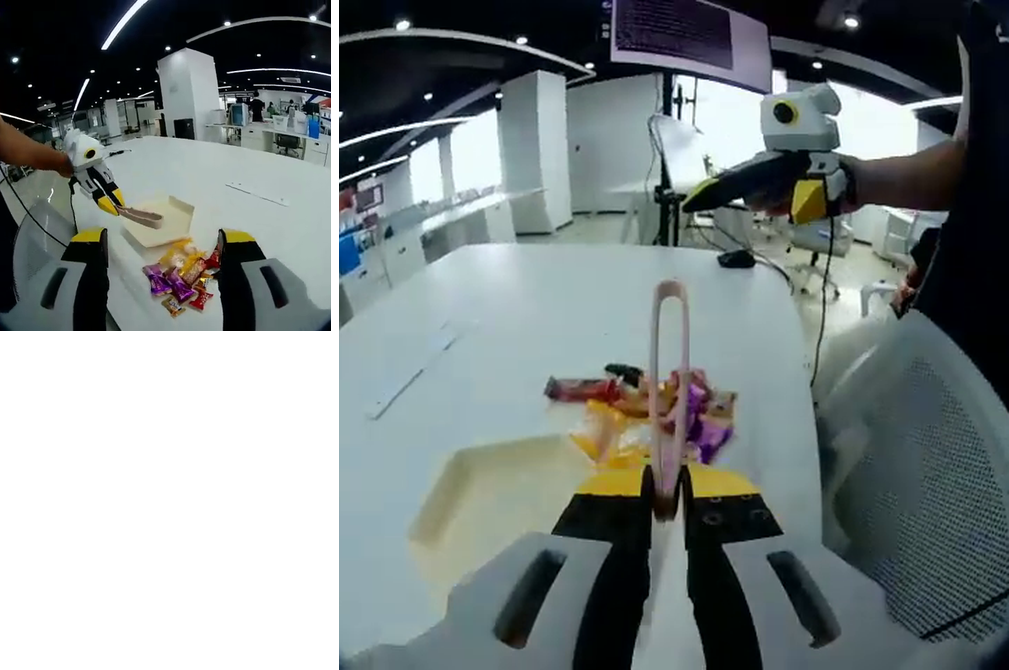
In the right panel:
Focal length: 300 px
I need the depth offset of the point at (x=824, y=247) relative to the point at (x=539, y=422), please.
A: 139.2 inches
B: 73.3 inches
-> B
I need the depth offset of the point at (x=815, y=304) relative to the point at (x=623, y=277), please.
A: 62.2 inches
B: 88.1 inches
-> A
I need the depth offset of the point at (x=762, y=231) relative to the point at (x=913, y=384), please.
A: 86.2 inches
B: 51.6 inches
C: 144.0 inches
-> C
